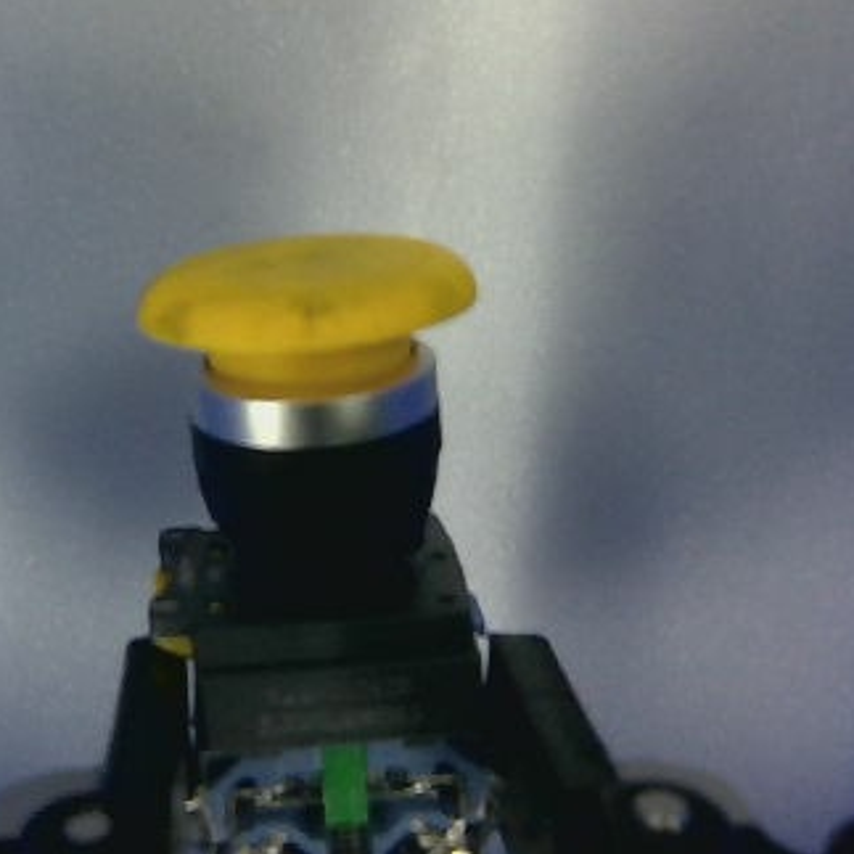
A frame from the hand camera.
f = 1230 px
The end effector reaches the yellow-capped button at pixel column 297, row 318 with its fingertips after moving 0.6 centimeters left, 5.4 centimeters up and 1.7 centimeters back.
